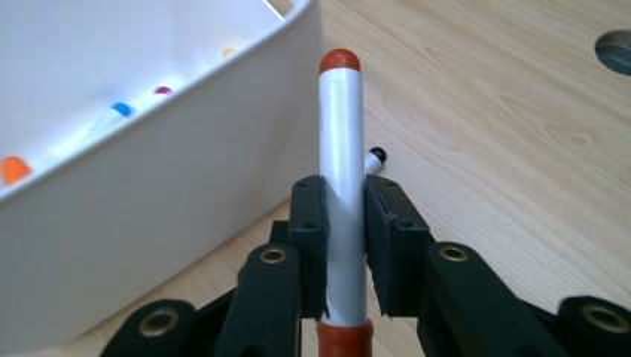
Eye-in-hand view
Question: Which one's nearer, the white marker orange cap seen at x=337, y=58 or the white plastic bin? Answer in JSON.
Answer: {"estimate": "white plastic bin"}

